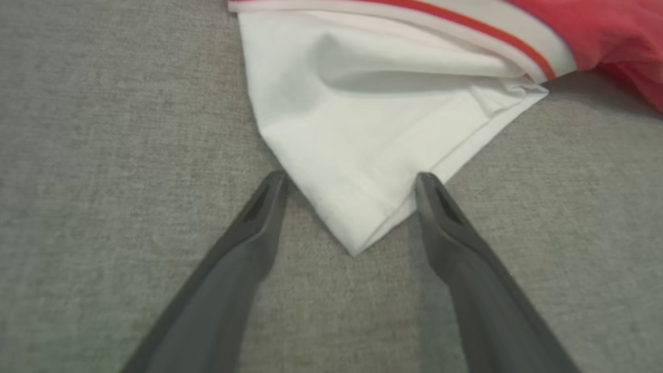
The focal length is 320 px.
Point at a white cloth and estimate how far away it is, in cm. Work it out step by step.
Position in the image: (384, 100)
Edge pixels: (307, 11), (451, 175)
Apparent span = sqrt((451 - 307)^2 + (175 - 11)^2) = 218 px
Real span: about 7.7 cm
Distance from the camera = focal length * real span / apparent span = 320 * 7.7 / 218 = 11.3 cm
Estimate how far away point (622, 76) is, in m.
0.155
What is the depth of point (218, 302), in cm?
6.5
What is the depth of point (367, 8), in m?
0.117
